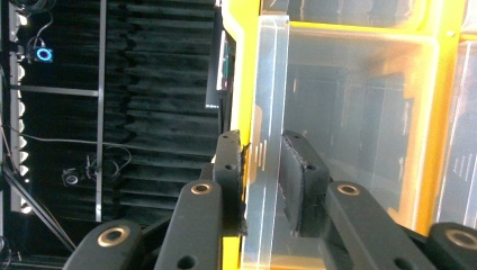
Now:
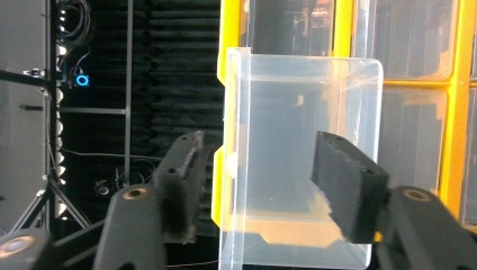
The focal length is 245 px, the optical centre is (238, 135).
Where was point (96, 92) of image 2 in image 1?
[62, 70]
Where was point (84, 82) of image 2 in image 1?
[47, 57]
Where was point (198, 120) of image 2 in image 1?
[179, 106]
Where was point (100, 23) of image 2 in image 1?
out of view
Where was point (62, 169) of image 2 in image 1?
[24, 155]
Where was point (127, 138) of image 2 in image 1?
[100, 123]
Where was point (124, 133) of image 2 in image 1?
[96, 117]
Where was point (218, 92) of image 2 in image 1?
[201, 77]
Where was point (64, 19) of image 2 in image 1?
out of view
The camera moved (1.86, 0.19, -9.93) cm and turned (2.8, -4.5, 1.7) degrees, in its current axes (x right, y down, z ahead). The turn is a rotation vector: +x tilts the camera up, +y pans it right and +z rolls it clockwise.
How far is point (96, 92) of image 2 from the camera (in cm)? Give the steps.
In image 1: (62, 70)
Lens distortion: small
Corrected for the turn = (62, 70) rotated by (-2.8, 4.5, -1.7) degrees = (90, 90)
Parallax in x = 90 - 96 = -6 px, too small to triangulate
Estimated depth ~ 210.3 cm
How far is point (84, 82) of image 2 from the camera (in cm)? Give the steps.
In image 1: (47, 57)
Lens distortion: small
Corrected for the turn = (47, 57) rotated by (-2.8, 4.5, -1.7) degrees = (77, 79)
Parallax in x = 77 - 84 = -7 px, too small to triangulate
Estimated depth ~ 145.3 cm
